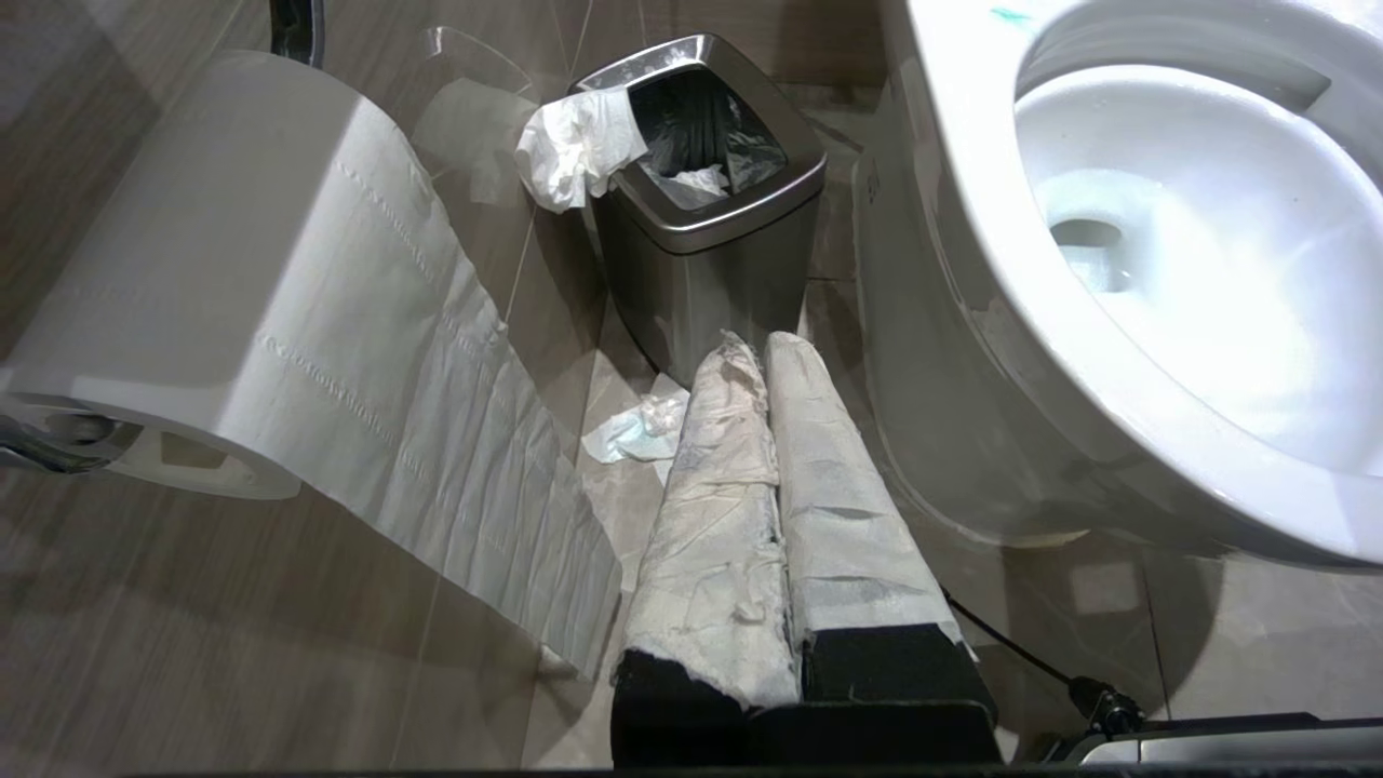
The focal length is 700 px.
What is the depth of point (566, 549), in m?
0.433
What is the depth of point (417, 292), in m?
0.219
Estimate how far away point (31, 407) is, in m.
0.147
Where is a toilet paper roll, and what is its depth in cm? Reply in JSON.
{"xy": [215, 281], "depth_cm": 15.9}
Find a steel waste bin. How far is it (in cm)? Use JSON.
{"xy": [707, 215], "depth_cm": 58.2}
